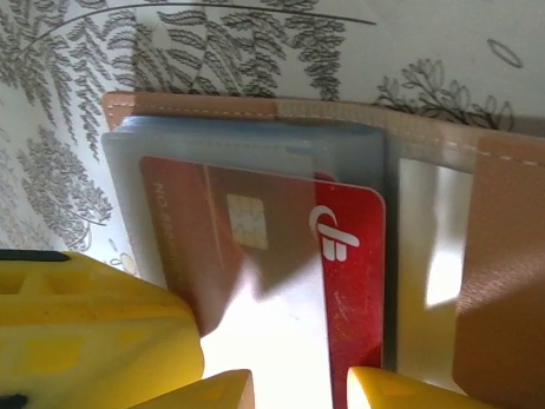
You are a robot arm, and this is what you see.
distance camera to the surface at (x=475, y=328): 7 cm
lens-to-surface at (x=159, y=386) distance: 9 cm
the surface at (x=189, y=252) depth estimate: 10 cm
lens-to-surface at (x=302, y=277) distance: 9 cm
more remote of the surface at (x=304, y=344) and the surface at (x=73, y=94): the surface at (x=73, y=94)
